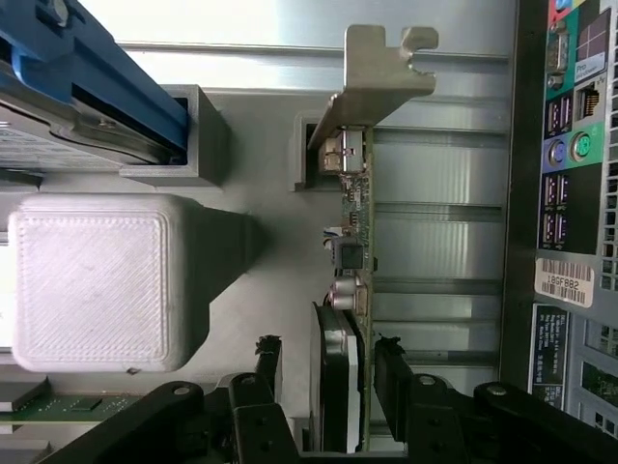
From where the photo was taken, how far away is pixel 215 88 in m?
0.20

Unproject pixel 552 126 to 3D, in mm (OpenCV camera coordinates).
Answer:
(116, -52, 178)

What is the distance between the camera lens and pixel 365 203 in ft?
0.40

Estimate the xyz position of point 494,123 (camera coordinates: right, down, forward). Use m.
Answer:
(0.099, -0.060, 0.201)

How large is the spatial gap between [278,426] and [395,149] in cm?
15.9

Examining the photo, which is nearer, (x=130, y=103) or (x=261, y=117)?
(x=130, y=103)

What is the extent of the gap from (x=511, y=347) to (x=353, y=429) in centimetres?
11.0

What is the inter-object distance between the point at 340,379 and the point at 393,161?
0.12m

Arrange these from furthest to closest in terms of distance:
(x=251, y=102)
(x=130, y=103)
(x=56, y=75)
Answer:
1. (x=251, y=102)
2. (x=130, y=103)
3. (x=56, y=75)

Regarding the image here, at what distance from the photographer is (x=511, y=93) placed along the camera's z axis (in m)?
0.19

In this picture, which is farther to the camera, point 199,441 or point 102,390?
point 102,390

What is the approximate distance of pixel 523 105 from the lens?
184 millimetres

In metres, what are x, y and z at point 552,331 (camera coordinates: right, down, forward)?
(0.123, 0.047, 0.189)

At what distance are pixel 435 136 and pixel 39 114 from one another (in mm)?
176

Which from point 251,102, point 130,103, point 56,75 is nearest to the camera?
point 56,75

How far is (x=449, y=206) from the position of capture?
0.20 m

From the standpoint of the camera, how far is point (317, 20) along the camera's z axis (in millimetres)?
198

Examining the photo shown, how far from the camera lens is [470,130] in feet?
0.66

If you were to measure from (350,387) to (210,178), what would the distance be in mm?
111

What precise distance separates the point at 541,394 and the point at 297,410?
126 millimetres

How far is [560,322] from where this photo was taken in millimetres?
189

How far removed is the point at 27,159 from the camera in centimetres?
14.5
